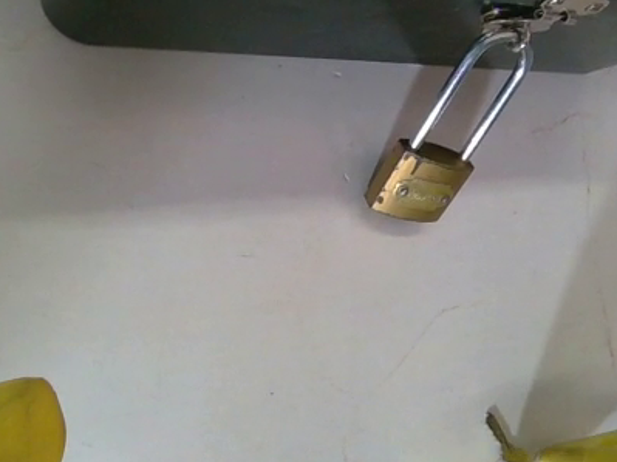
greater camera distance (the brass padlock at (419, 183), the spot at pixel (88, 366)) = The brass padlock at (419, 183)
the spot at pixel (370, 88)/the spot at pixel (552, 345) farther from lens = The spot at pixel (552, 345)
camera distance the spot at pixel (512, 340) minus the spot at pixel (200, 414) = 6 centimetres
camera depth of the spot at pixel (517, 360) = 25 centimetres
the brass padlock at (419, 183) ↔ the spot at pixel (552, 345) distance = 11 centimetres
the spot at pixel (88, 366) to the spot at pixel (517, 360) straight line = 16 centimetres
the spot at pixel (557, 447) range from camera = 25 centimetres
